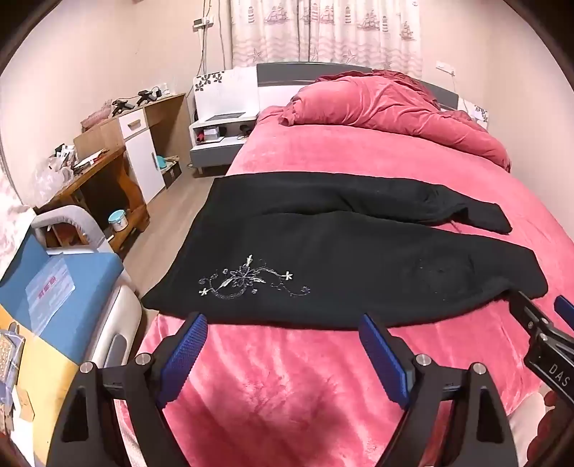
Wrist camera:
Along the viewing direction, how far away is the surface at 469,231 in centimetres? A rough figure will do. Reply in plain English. Around 30 cm.
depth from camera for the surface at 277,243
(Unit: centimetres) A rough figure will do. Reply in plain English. Maybe 30 cm.
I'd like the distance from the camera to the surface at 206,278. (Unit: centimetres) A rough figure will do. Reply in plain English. It's 26 cm away.
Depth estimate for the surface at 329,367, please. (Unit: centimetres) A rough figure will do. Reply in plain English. About 18 cm.
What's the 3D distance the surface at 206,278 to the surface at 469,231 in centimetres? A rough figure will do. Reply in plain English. Roughly 44 cm in a straight line.
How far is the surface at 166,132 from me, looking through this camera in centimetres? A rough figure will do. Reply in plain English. Maybe 192 cm.
